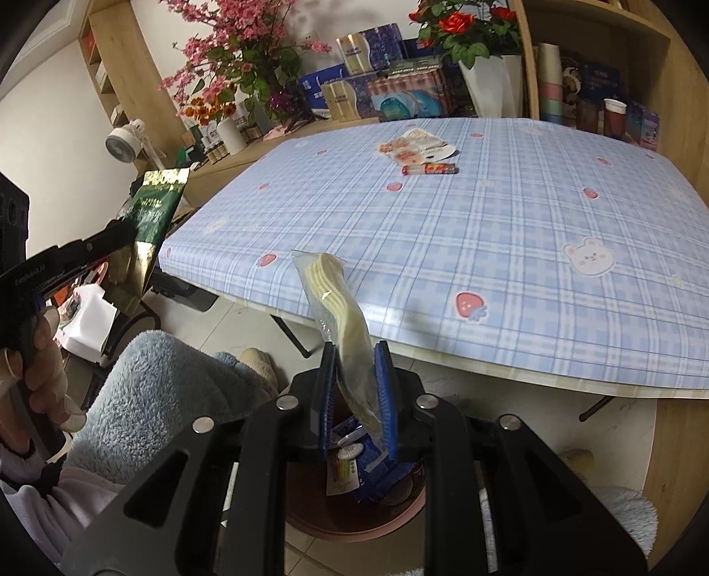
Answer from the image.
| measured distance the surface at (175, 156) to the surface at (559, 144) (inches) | 85.7 |
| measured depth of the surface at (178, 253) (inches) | 19.3 |
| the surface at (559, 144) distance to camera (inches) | 14.2 |
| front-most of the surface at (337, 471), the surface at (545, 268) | surface at (545, 268) |
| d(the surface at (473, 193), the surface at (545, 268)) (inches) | 6.0 |
